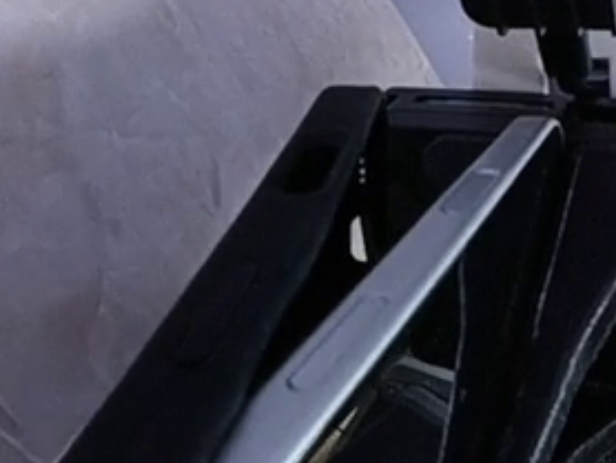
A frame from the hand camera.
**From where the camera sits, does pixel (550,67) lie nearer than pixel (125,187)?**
Yes

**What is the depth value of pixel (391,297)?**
0.086 m

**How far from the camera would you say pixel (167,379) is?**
0.081 m

